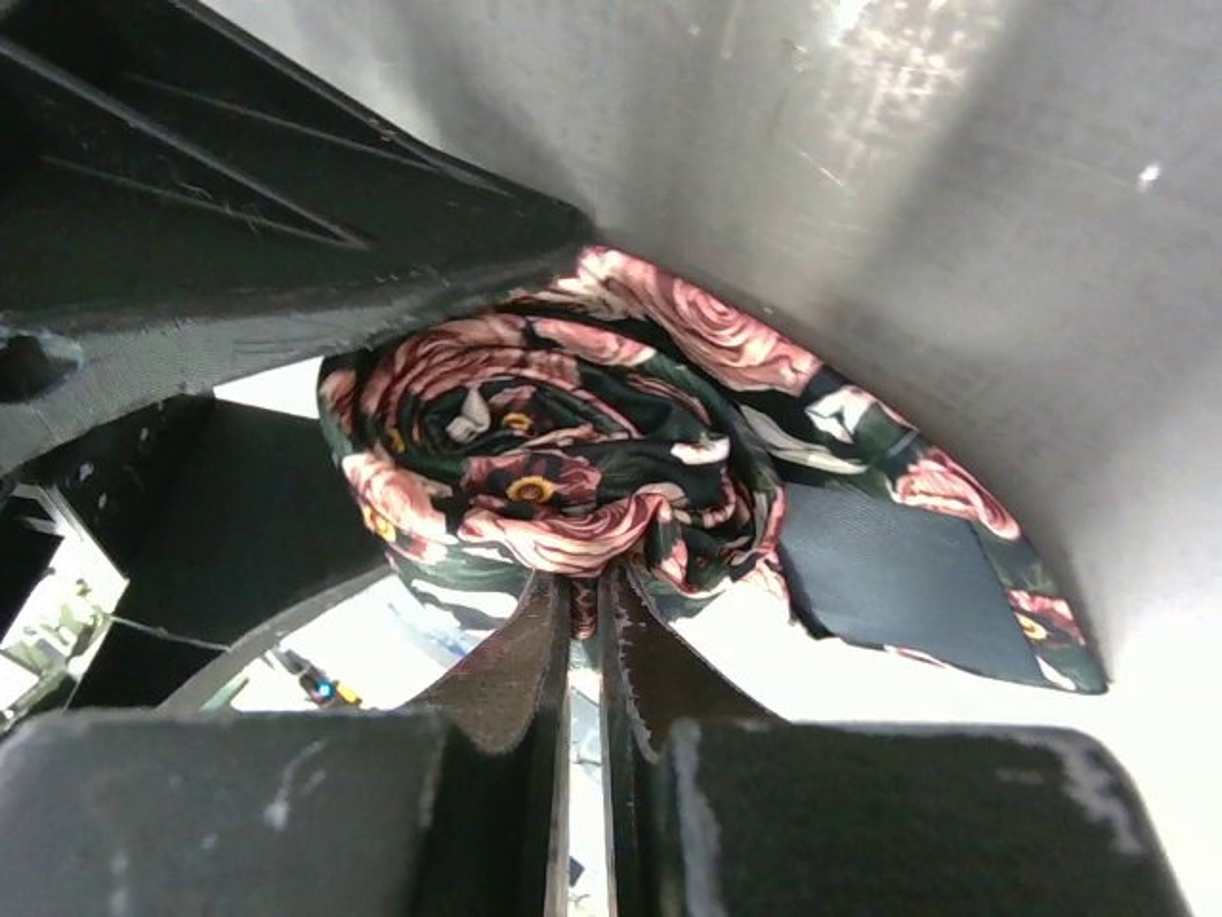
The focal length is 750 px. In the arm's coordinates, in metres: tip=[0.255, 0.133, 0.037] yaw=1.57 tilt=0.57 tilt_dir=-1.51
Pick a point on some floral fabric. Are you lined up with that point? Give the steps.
Floral fabric: at (592, 421)
Where the gripper would land: (668, 465)
Gap right in the picture ~ -0.006 m
Gap up in the picture ~ 0.032 m
Picture right, in the arm's axes = (cos(yaw), sin(yaw)) = (cos(1.57), sin(1.57)) = (0.001, 1.000)
Picture up, in the arm's axes = (-sin(yaw), cos(yaw)) = (-1.000, 0.001)
Move = gap right * picture right + gap up * picture up = -0.006 * (0.001, 1.000) + 0.032 * (-1.000, 0.001) = (-0.032, -0.006) m
Target = tip + move = (0.255, 0.133) + (-0.032, -0.006) = (0.223, 0.127) m
Distance to move = sqrt((-0.032)**2 + (-0.006)**2) = 0.033 m
Lined up (within 0.02 m)? 0.033 >= 0.02, so no
